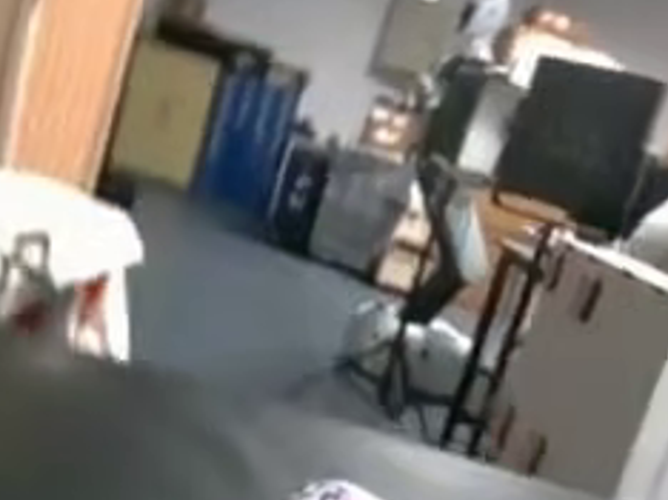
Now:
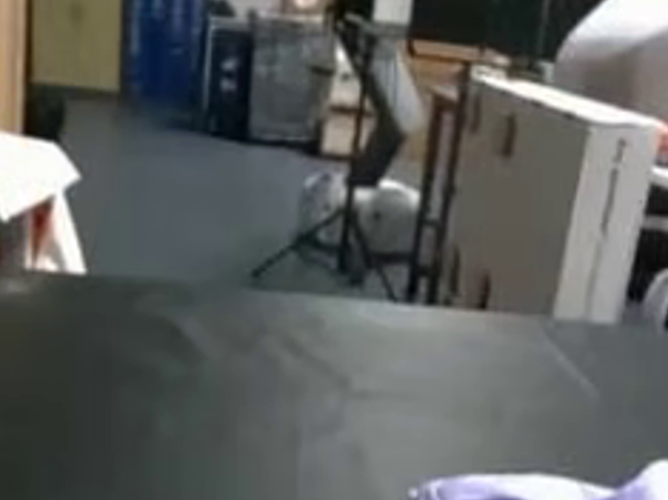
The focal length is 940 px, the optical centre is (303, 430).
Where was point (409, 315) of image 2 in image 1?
[505, 483]
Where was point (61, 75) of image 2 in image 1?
[138, 160]
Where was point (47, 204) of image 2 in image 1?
[103, 278]
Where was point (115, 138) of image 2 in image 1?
[178, 230]
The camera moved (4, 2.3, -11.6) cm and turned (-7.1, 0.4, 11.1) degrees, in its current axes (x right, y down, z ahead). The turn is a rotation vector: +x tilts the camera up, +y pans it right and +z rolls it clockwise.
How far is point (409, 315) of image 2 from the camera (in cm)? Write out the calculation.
In image 1: (505, 483)
Lens distortion: small
Without the rotation = (505, 483) rotated by (7.1, -0.4, -11.1) degrees = (494, 328)
Shift in x = 494 - 409 = 85 px
Pixels from centre = 494 - 303 = 191 px
Depth = (focal length * move right - pixels from centre * move ahead) / shift = (940 * 4 - 191 * (-11.6)) / 85 = (3760 - (-2215.6)) / 85 = 5975.6 / 85 = 70.3 cm
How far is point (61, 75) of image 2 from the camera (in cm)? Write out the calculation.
In image 1: (138, 160)
Lens distortion: small
Without the rotation = (138, 160) rotated by (7.1, -0.4, -11.1) degrees = (61, 69)
Shift in y = 69 - 75 = -6 px, too small to triangulate
Estimated depth: about 720.6 cm
